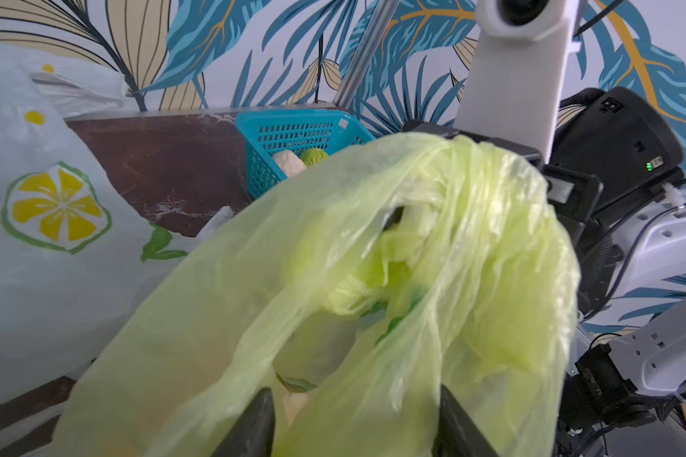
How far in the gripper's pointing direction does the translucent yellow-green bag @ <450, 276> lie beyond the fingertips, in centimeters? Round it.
1cm

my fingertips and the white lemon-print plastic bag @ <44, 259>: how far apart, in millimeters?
209mm

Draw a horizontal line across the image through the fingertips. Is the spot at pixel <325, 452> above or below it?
Below

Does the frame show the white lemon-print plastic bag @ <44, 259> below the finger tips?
No

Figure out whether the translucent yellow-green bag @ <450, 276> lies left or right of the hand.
Right

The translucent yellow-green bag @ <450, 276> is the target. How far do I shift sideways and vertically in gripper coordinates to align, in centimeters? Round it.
Right: 3cm / up: 4cm

